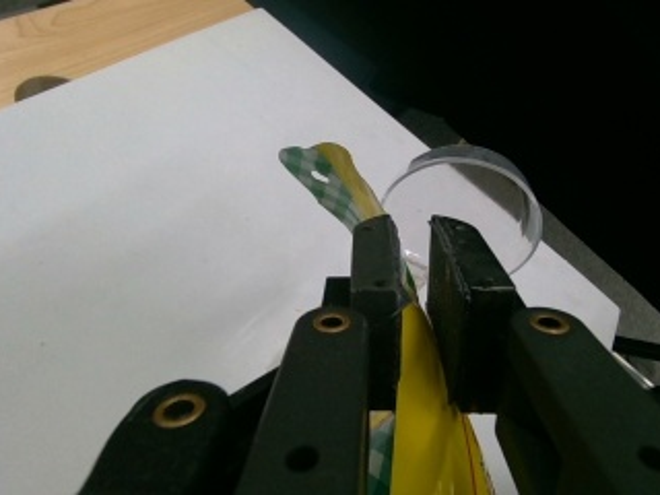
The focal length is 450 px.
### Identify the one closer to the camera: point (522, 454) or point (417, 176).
Point (522, 454)

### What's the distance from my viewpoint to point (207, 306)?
30.6 centimetres

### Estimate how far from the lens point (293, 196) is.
37.6 centimetres

